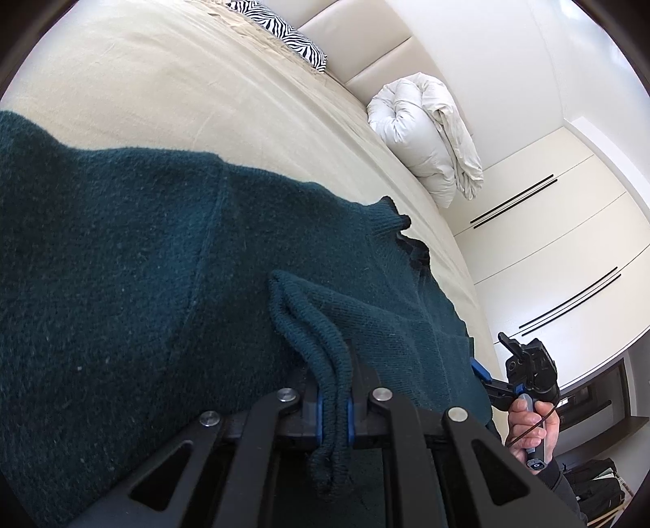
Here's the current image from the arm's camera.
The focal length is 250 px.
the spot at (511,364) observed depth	35.2 cm
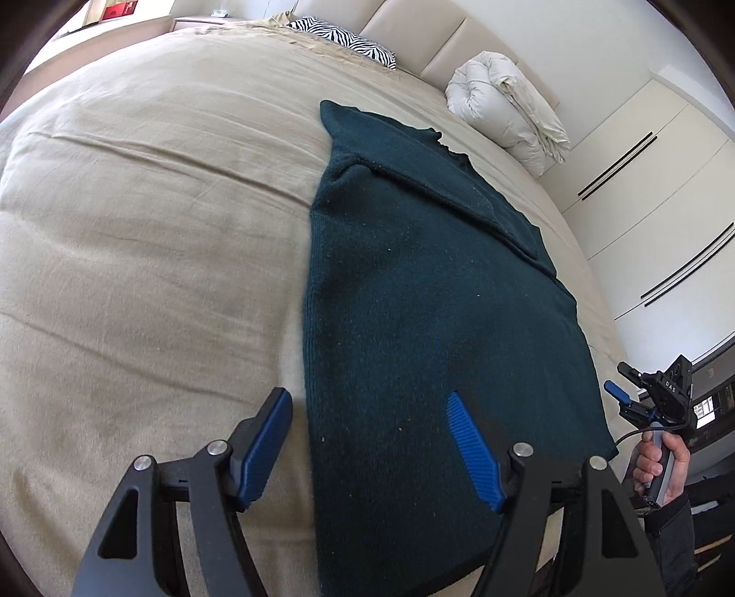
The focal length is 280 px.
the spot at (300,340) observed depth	14.0 cm
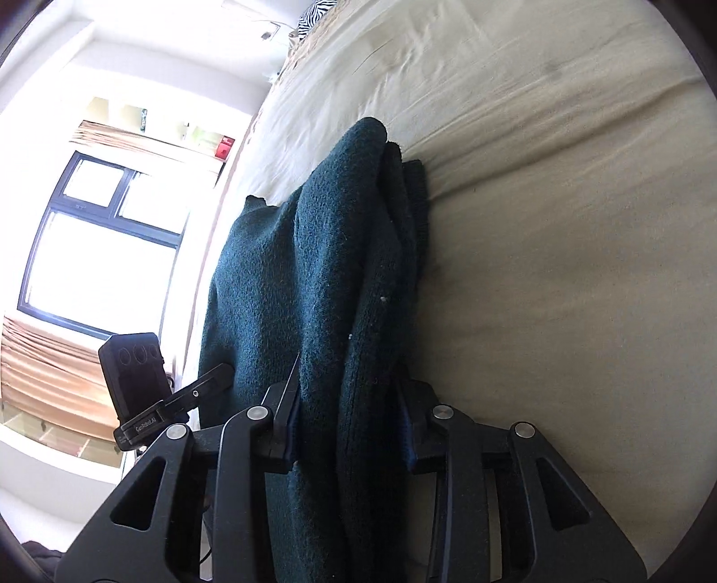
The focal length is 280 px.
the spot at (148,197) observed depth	202.5 cm
